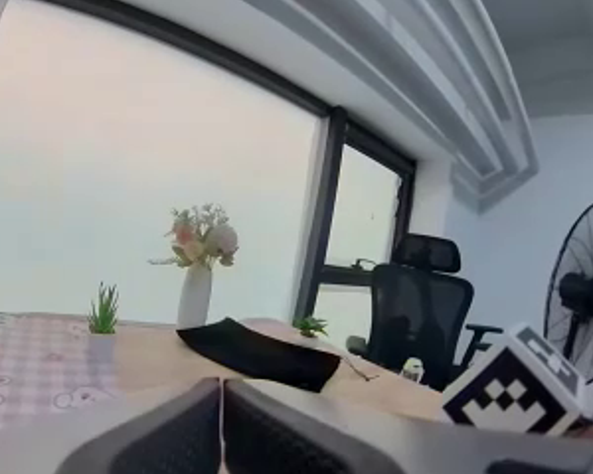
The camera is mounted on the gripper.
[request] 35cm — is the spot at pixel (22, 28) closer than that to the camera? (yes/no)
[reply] No
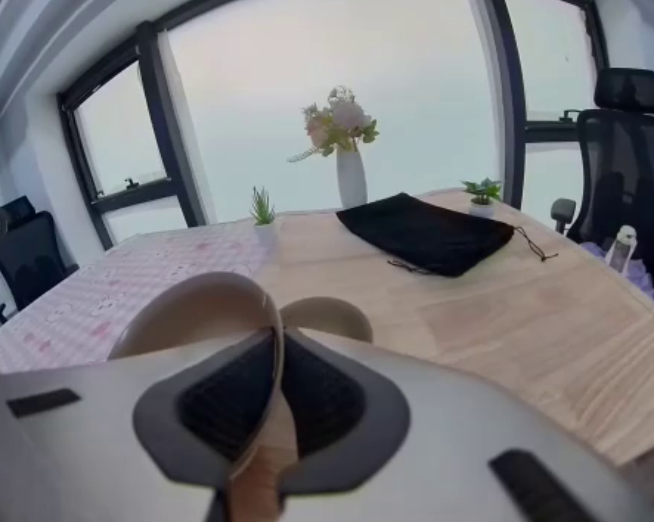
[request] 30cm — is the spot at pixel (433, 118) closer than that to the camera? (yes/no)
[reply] No
